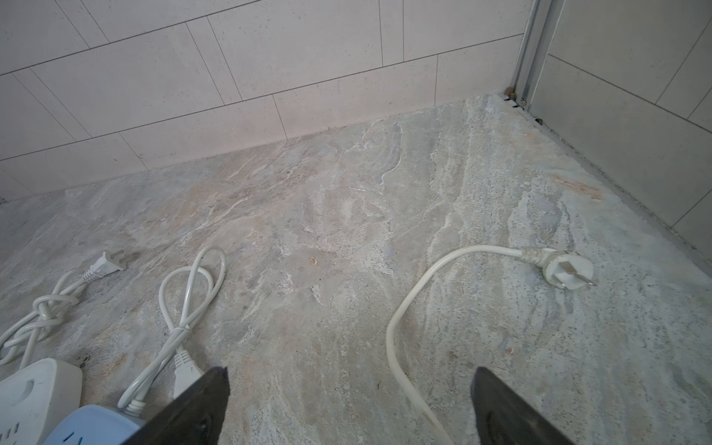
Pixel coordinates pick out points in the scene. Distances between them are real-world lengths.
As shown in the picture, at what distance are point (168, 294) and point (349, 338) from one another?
0.763ft

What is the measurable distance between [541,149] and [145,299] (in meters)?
0.546

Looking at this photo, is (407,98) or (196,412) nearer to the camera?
(196,412)

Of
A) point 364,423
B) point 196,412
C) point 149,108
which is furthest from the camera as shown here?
point 149,108

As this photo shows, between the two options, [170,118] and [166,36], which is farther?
[170,118]

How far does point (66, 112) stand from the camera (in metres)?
0.486

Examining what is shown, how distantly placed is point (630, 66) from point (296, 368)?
19.76 inches

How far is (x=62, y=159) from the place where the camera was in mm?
549

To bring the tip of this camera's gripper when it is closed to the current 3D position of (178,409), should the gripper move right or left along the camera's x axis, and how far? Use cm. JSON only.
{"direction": "left", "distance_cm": 4.5}

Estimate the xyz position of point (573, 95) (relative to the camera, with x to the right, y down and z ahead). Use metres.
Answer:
(0.354, -0.208, 0.385)

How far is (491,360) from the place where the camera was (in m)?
0.197

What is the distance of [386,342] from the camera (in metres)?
0.220

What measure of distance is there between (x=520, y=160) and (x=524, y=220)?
10.8 centimetres

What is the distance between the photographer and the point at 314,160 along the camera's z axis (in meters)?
0.435

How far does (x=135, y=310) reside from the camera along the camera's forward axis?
30.0cm

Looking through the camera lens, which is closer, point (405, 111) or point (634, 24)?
point (634, 24)

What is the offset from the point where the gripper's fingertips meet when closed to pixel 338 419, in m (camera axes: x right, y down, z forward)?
(-0.003, 0.079, 0.098)

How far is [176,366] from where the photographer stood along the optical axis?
221 millimetres

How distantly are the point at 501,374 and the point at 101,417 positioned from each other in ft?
1.038

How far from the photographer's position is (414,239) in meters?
0.286

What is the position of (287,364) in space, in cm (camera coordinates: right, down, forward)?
(-5.0, 10.6, 22.6)

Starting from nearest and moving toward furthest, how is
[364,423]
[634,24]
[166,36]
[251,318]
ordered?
[364,423]
[251,318]
[634,24]
[166,36]

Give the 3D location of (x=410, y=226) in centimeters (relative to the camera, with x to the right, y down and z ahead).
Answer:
(8.1, -1.4, 29.9)

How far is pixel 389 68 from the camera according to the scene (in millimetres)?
457

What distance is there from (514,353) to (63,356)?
457 mm

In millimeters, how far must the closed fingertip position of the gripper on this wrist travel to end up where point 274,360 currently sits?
159

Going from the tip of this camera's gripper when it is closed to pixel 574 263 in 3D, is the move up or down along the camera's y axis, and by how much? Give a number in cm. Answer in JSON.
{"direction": "up", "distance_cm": 3.2}
